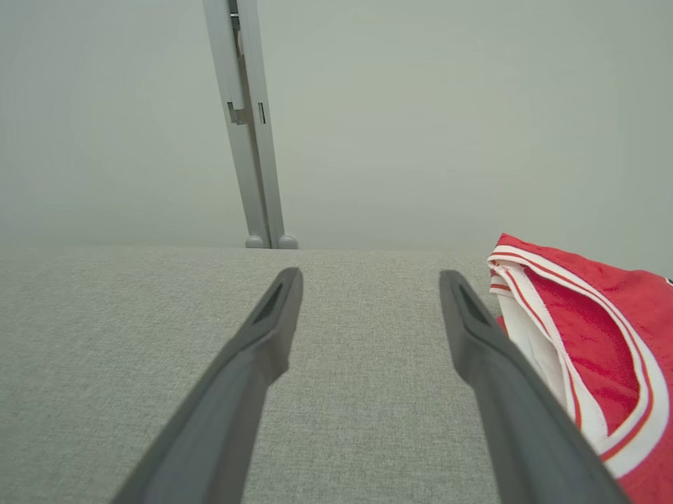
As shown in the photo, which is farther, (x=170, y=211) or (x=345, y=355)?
(x=170, y=211)

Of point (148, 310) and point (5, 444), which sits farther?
point (148, 310)

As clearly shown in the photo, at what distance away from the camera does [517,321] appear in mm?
235

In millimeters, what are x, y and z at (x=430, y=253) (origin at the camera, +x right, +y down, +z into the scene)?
(117, 3, 419)

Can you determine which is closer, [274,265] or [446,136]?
[274,265]

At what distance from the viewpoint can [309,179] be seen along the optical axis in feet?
2.240

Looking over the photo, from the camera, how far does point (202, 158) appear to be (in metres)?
0.674

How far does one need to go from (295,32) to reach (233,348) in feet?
2.020

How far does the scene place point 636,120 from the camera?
0.573 meters

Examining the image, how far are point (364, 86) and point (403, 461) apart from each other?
568 millimetres

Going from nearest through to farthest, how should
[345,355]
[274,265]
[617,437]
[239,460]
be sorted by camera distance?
[239,460]
[617,437]
[345,355]
[274,265]

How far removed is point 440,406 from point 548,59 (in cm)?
60.3

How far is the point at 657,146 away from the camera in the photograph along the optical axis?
1.933 feet

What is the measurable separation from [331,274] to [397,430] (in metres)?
0.185

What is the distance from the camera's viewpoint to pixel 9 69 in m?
0.615

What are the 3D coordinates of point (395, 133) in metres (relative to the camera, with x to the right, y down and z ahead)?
(0.108, -0.216, 0.626)

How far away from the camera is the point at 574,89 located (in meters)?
0.561

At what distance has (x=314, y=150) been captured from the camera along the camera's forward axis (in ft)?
2.144

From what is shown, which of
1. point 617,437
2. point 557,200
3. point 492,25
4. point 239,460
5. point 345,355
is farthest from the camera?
point 557,200

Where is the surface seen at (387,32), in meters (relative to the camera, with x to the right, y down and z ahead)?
(0.083, -0.356, 0.550)

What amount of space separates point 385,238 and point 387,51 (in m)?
0.348

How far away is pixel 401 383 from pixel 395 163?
49.0 centimetres

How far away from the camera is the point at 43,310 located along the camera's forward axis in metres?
0.331
